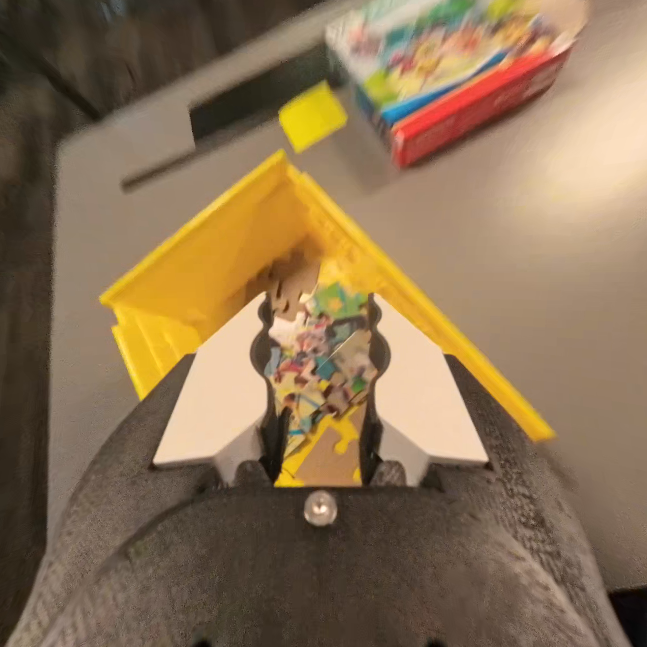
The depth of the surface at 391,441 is 6.9 cm.
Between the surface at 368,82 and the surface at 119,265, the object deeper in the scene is the surface at 119,265.
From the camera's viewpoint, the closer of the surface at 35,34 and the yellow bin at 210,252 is the yellow bin at 210,252.
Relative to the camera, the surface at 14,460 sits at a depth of 121.9 cm.
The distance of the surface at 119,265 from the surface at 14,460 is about 153.6 cm.
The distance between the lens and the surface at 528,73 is 27.1 cm.
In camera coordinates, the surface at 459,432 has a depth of 6.8 cm.
